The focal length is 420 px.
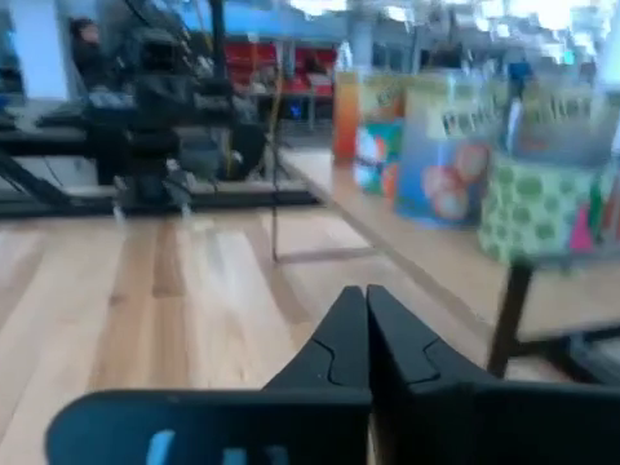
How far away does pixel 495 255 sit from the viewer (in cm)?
24.2

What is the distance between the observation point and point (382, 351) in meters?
0.077

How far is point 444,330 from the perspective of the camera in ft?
1.404

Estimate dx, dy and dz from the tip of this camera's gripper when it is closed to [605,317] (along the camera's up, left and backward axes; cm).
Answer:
(-1.8, -11.8, -7.2)

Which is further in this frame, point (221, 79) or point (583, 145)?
point (221, 79)

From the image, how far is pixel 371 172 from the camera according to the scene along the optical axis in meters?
0.357

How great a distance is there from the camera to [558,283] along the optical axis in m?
0.205

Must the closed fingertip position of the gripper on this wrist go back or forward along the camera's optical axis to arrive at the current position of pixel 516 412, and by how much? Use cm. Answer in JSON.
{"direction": "back", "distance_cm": 7.2}

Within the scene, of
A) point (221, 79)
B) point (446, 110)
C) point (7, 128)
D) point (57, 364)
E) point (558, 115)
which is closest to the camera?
point (446, 110)

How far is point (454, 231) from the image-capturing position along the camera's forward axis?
0.278 m

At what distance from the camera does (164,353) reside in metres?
0.373

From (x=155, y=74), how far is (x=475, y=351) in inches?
19.39

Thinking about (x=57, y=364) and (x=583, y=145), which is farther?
(x=57, y=364)

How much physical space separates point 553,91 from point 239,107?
41.7 centimetres

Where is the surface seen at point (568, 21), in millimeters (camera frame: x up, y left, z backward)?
(1401, -1718, -2731)

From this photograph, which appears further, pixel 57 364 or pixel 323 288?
pixel 323 288

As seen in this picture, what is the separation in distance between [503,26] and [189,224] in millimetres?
3174

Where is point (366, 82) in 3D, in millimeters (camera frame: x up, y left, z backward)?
(146, -55, -407)

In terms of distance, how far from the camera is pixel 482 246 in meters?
0.252

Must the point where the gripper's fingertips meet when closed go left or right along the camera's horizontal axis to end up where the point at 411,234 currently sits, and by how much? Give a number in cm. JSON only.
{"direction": "right", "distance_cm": 5.3}

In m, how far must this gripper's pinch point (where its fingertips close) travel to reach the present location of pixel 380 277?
0.436

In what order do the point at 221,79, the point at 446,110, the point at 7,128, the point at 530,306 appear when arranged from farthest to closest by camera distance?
the point at 7,128, the point at 221,79, the point at 446,110, the point at 530,306

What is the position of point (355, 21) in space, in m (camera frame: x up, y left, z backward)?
(1.989, -0.433, -3.936)

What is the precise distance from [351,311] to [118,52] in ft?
1.881

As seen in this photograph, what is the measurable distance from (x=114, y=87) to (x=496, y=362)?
1.708 ft

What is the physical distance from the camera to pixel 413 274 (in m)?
0.236

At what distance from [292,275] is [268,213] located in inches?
9.23
